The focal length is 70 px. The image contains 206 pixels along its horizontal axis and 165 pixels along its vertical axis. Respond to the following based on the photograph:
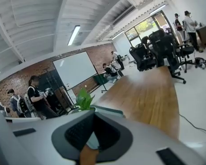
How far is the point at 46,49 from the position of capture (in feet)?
7.485

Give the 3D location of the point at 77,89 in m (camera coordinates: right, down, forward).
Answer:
(-1.252, 0.383, 3.199)

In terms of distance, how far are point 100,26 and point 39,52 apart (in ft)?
11.605

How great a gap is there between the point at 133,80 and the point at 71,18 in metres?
2.735

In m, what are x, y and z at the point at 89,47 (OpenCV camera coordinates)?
(-0.865, -2.310, 3.958)

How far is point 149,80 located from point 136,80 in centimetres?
13.8

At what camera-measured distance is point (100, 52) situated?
4478 millimetres

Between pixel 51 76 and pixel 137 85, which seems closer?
pixel 137 85

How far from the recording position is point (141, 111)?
1.050 feet

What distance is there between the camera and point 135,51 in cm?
211.3

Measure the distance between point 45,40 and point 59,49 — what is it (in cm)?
100.5

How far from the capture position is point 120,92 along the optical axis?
1.949 ft

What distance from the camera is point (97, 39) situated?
426.0cm

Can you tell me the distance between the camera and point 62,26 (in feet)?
5.455

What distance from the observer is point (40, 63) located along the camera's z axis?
2.245m

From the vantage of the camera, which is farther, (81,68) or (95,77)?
(95,77)

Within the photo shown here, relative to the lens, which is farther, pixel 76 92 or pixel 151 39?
pixel 76 92
